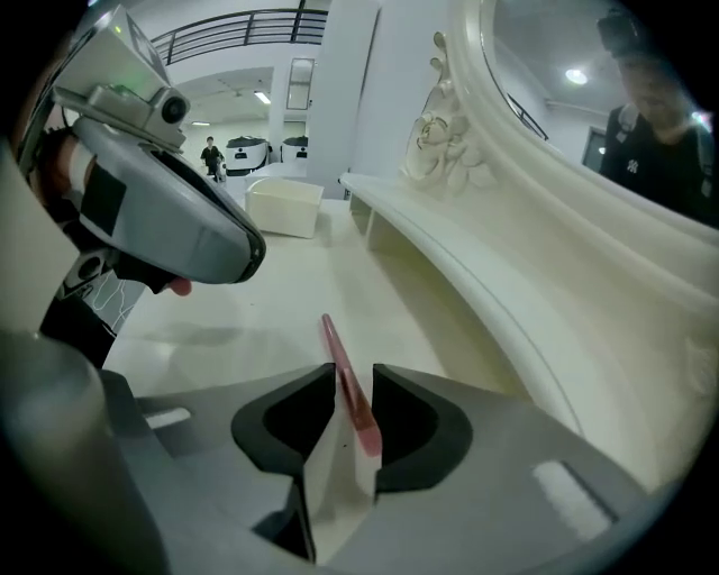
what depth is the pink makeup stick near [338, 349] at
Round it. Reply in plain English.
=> About 0.12m from the camera.
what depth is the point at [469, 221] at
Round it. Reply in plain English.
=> I'd say 0.18m.
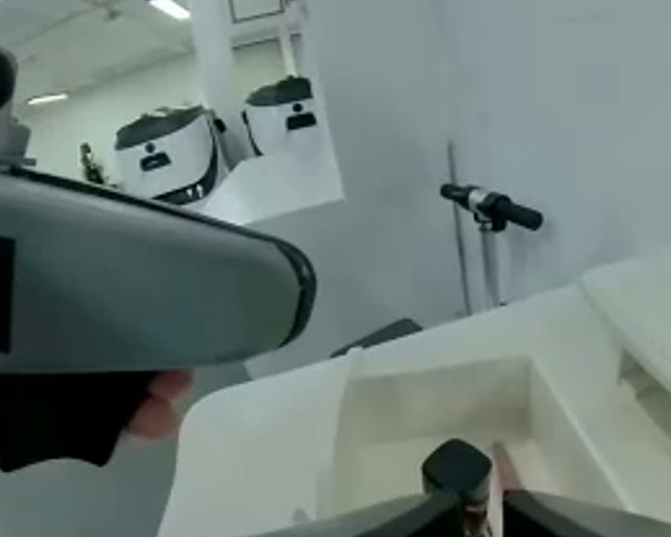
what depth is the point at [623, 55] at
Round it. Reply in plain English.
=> About 0.27m from the camera.
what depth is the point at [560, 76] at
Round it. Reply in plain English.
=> I'd say 0.37m.
